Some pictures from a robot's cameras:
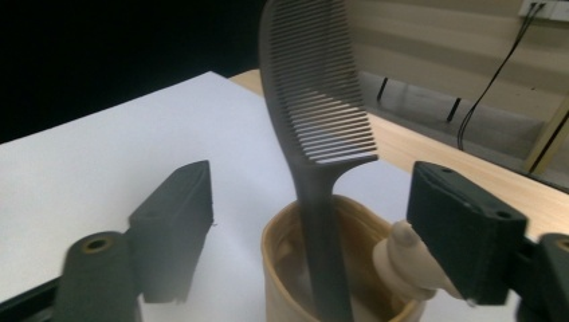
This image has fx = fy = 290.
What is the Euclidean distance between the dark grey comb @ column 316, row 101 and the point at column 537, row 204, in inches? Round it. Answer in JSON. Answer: {"value_in": 10}
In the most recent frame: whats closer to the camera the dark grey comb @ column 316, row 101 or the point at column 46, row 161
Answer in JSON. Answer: {"value": "dark grey comb @ column 316, row 101"}
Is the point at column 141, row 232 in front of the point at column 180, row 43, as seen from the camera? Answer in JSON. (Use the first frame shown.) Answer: {"value": true}
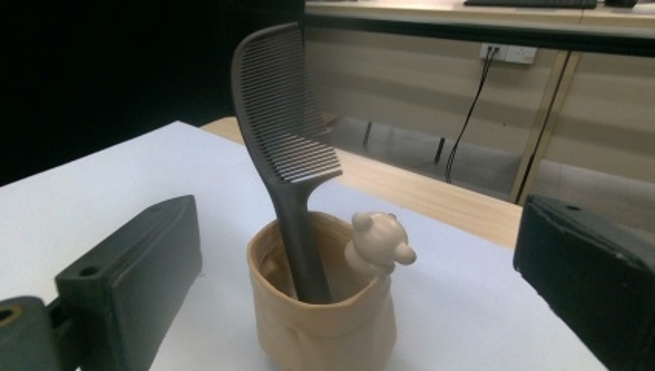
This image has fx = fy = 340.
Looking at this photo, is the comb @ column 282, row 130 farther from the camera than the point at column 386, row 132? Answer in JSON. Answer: {"value": false}
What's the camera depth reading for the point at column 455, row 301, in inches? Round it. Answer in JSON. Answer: {"value_in": 9}
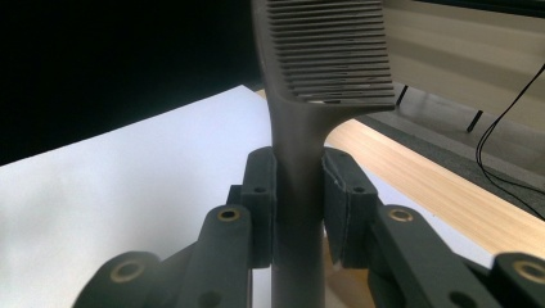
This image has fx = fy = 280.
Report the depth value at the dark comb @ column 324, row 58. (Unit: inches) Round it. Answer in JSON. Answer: {"value_in": 3}
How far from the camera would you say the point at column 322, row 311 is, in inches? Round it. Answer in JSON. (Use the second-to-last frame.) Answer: {"value_in": 6}
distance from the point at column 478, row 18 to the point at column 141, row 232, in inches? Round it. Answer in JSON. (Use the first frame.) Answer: {"value_in": 53}
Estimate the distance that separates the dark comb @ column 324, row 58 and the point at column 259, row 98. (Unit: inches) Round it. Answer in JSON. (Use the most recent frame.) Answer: {"value_in": 17}
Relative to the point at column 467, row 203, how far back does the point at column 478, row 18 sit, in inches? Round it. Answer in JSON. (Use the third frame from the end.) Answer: {"value_in": 39}
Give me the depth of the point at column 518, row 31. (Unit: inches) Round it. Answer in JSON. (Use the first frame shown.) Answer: {"value_in": 39}
